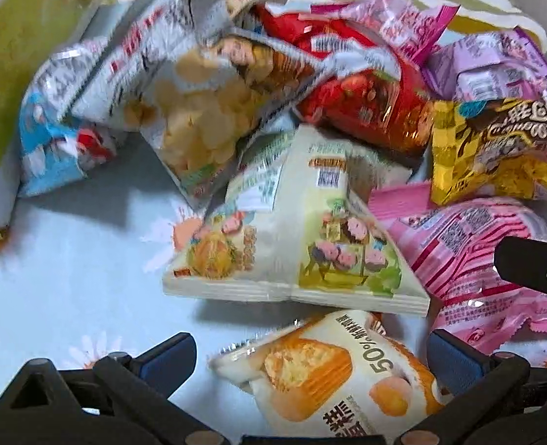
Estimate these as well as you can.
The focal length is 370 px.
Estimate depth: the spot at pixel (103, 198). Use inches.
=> Roughly 8.2 in.
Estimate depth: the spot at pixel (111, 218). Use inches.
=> Roughly 8.0 in.
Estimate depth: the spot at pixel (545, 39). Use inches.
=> Roughly 22.2 in.
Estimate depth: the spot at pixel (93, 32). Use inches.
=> Roughly 11.2 in.
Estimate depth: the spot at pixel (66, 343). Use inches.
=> Roughly 6.8 in.
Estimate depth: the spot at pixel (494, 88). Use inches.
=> Roughly 7.7 in.
